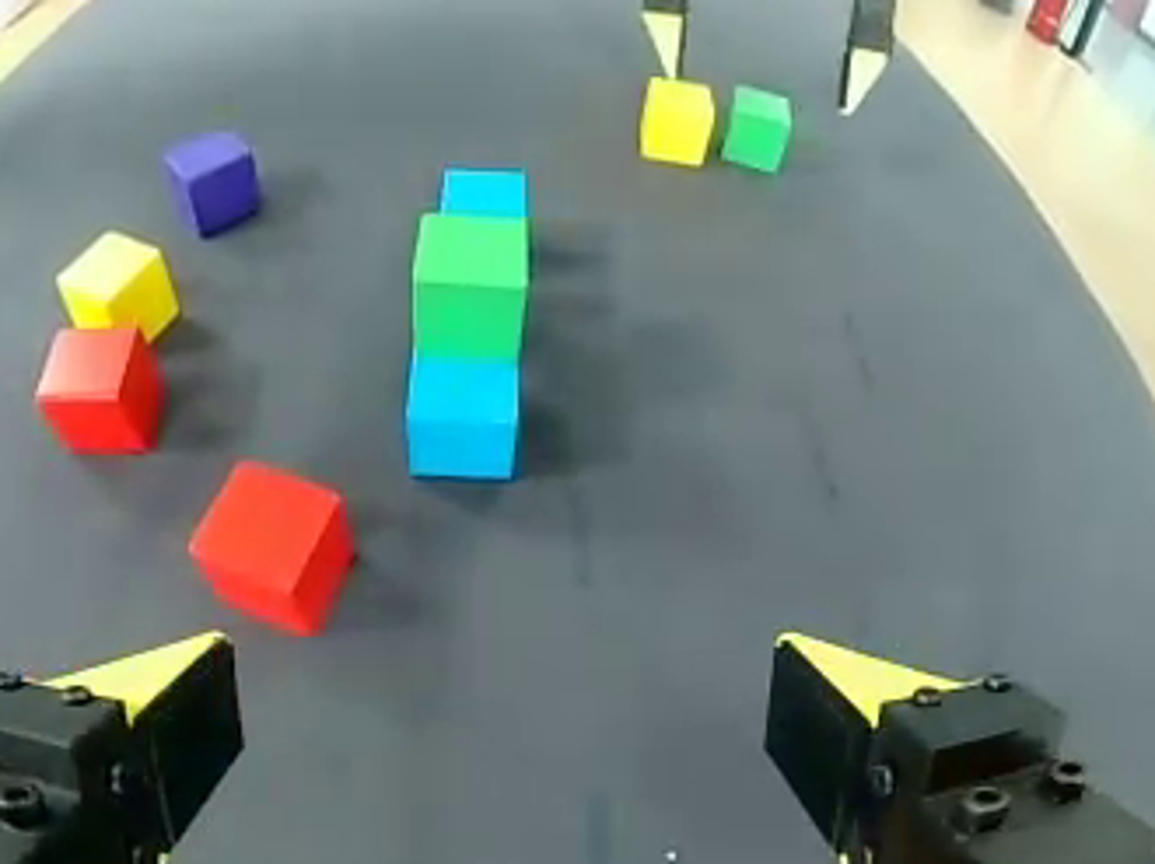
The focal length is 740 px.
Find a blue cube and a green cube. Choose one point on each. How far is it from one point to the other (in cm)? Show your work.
Blue cube: pixel (463, 404), depth: about 20.1 cm
Green cube: pixel (474, 257), depth: about 19.4 cm
Offset across the image: about 3.9 cm
Depth offset = 20.1 - 19.4 = 0.7 cm
Distance = sqrt(offset across the image^2 + depth offset^2) = sqrt(3.9^2 + 0.7^2) = 4.0 cm
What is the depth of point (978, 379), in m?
0.27
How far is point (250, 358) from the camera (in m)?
0.24
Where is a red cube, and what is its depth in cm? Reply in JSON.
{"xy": [99, 393], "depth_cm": 19.1}
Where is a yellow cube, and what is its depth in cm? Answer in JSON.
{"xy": [124, 281], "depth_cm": 22.0}
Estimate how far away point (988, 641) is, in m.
0.19
